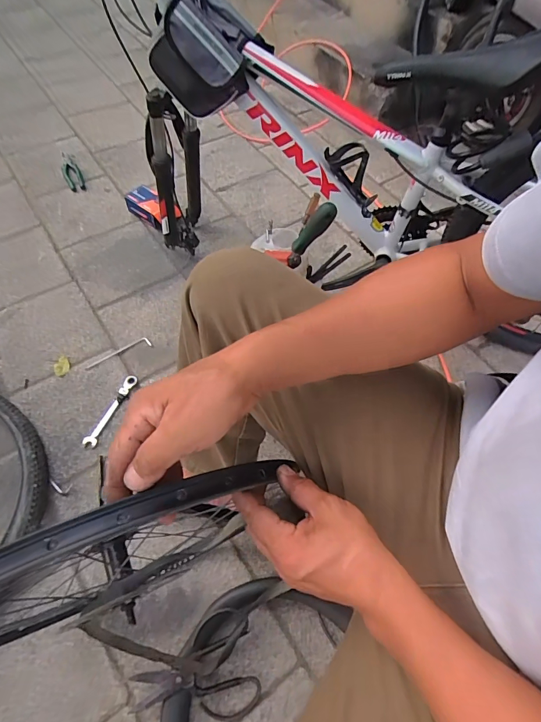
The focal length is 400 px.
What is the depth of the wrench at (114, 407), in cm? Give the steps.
Opposite edges: (136, 376), (85, 448)
Physical size across the view ~ 19.0 cm
Size in pixels = sqrt((136 - 85)**2 + (448 - 376)**2) = 88 px
Distance from the camera = focal length * physical size / size in pixels = 400 * 19.0 / 88 = 86.4 cm
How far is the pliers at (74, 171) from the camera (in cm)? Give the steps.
Opposite edges: (62, 153), (77, 191)
Physical size across the view ~ 13.1 cm
Size in pixels = sqrt((77 - 62)**2 + (191 - 153)**2) = 41 px
Distance from the camera = focal length * physical size / size in pixels = 400 * 13.1 / 41 = 127.8 cm
